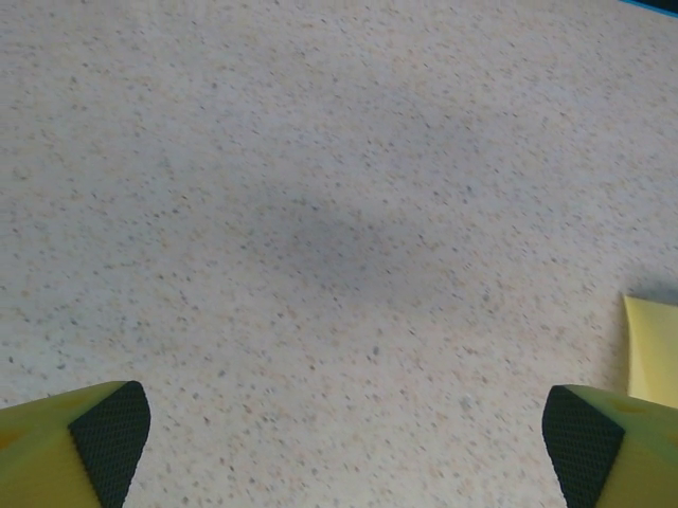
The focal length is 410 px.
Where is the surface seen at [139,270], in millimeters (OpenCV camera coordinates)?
(-128, 11, 264)

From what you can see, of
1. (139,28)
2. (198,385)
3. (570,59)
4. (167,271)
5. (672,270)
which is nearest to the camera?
(198,385)

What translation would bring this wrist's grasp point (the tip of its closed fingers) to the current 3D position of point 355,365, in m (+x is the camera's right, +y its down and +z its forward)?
(0.009, 0.036, 0.163)

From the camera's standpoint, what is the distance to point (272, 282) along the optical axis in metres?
0.270

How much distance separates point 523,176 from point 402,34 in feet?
0.542

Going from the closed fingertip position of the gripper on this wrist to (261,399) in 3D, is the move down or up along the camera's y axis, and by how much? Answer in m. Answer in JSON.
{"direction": "down", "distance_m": 0.052}

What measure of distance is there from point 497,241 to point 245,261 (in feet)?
0.587

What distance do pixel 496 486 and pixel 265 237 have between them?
209 millimetres

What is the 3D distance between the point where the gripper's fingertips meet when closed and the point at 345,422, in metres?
0.165

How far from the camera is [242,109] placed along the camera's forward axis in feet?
1.036

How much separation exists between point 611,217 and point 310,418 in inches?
10.61

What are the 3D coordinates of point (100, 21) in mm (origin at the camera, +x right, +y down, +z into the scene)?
(-195, -189, 332)

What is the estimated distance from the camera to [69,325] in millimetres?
247

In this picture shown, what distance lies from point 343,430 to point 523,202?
21.0 cm

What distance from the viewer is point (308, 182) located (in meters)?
0.299

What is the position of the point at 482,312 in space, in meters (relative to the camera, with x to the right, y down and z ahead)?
(0.097, 0.040, 0.277)

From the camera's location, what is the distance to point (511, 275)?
289 millimetres

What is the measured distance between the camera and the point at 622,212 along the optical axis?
0.319 meters

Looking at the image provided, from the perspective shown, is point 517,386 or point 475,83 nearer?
point 517,386

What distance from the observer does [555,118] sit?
34.5 centimetres

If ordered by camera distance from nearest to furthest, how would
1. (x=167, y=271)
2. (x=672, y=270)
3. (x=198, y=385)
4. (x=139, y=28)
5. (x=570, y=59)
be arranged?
(x=198, y=385) → (x=167, y=271) → (x=672, y=270) → (x=139, y=28) → (x=570, y=59)

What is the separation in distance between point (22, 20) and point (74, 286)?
9.14 inches

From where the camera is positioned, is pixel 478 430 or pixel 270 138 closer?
pixel 478 430

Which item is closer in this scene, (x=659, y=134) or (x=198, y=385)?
(x=198, y=385)

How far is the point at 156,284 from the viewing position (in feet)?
0.859

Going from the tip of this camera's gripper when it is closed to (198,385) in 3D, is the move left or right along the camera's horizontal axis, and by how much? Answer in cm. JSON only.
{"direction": "left", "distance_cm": 8.4}

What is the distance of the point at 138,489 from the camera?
0.725 feet
